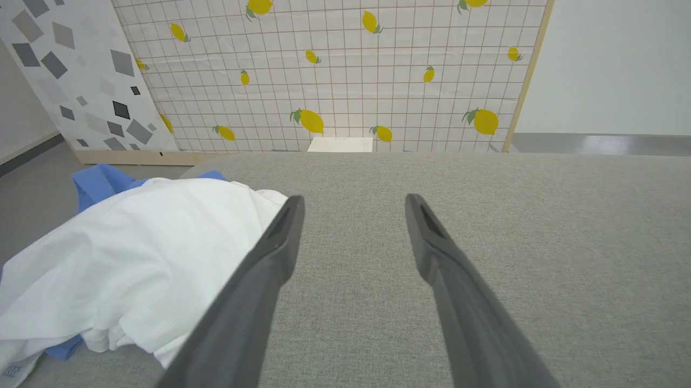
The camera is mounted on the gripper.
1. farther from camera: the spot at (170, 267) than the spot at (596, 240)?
No.
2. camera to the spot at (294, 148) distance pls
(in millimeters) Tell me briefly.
The spot at (294, 148) lies at roughly 1015 millimetres from the camera.
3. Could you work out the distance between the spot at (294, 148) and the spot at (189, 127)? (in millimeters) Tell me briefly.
The Euclidean distance from the spot at (294, 148) to the spot at (189, 127) measures 413 millimetres.
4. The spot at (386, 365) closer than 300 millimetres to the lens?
Yes.
